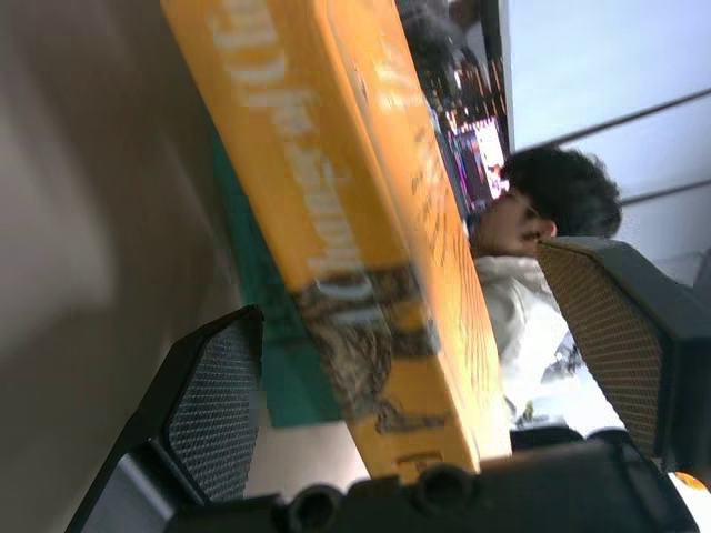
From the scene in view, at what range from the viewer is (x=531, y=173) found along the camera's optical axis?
0.890 metres

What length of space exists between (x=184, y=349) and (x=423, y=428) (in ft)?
0.176

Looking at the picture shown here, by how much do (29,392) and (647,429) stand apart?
0.104 meters

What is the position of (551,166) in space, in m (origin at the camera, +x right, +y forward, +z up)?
(0.385, 0.878, 0.202)

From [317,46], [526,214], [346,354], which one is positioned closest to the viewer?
[317,46]

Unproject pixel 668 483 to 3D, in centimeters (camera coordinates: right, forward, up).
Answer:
(3.2, 4.5, -2.3)

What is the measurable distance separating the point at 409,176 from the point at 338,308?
3.9 cm

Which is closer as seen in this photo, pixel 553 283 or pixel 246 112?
pixel 246 112

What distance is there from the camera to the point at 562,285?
9.7 centimetres

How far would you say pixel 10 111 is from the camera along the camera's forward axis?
0.076m

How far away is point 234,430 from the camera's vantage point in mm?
84

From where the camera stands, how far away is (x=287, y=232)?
8.1cm

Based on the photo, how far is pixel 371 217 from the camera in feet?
0.256

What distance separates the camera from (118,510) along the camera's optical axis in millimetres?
60

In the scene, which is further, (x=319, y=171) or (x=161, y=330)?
(x=161, y=330)

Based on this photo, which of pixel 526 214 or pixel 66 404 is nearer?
pixel 66 404

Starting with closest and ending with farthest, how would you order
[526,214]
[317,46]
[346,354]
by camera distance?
[317,46] < [346,354] < [526,214]

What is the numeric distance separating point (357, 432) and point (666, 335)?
65mm

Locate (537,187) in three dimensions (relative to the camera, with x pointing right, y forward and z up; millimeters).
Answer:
(358, 883, 160)

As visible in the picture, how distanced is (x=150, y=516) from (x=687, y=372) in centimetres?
8.0

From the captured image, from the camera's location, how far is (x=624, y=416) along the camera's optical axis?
3.04 inches

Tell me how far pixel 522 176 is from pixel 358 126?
90.8cm

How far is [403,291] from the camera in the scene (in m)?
0.084
